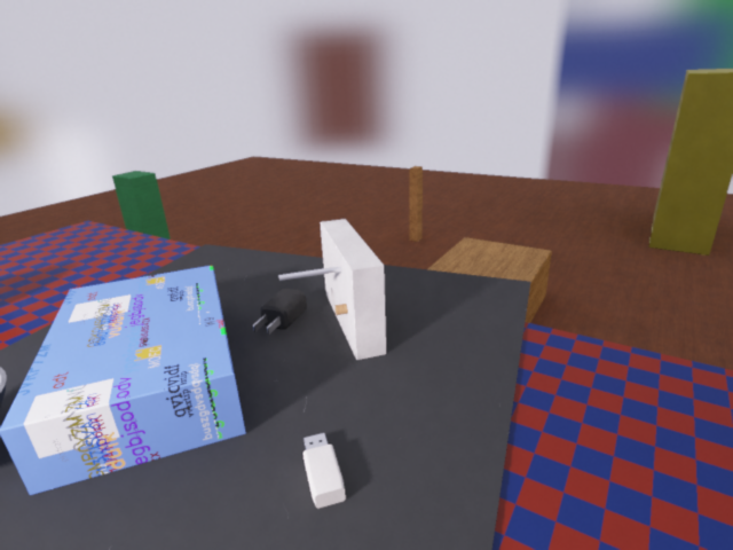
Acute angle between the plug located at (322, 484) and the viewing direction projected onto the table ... 15 deg
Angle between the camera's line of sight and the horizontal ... 24 deg
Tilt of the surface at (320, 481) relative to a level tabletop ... 1 deg
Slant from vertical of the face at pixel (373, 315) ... 0 deg
